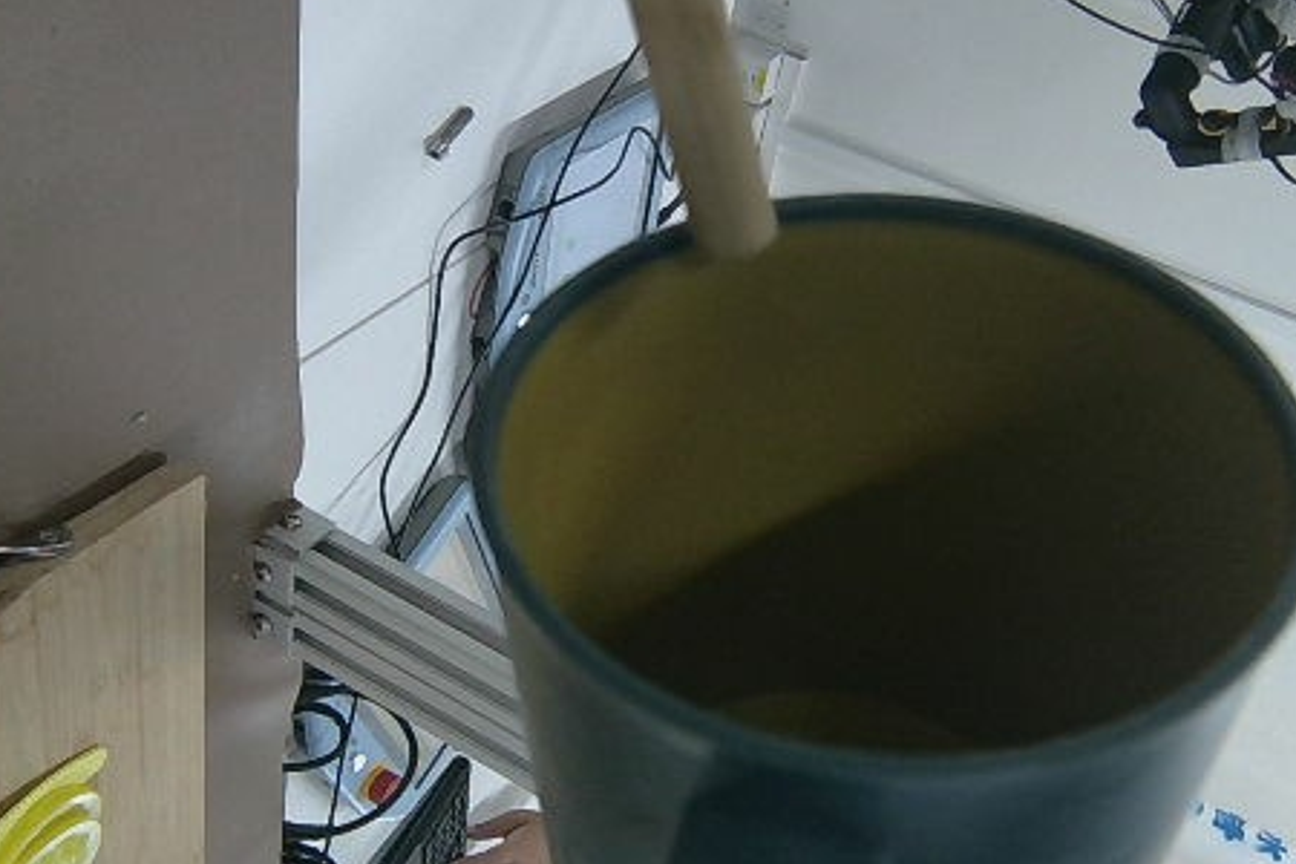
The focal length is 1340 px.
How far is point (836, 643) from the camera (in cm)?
18.8
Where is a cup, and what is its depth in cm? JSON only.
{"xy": [902, 525], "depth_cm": 17.3}
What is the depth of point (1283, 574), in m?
0.119
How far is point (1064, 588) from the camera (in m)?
0.161
